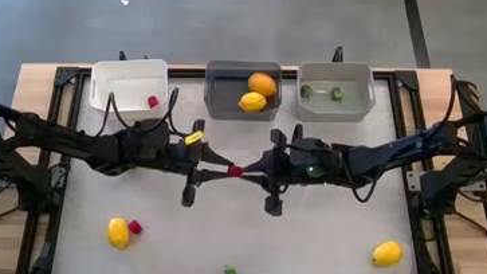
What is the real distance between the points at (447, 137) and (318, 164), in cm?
21.8
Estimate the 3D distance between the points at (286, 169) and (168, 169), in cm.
24.1
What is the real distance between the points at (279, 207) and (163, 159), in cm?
26.0
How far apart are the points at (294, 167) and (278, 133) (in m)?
0.087
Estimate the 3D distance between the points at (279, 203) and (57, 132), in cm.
45.4
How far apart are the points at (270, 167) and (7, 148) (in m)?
0.468
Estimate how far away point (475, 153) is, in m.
0.677
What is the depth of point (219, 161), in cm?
91.2
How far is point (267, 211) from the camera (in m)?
0.870
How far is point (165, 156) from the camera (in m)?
0.866
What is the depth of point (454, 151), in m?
0.695
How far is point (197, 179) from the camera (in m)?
0.875
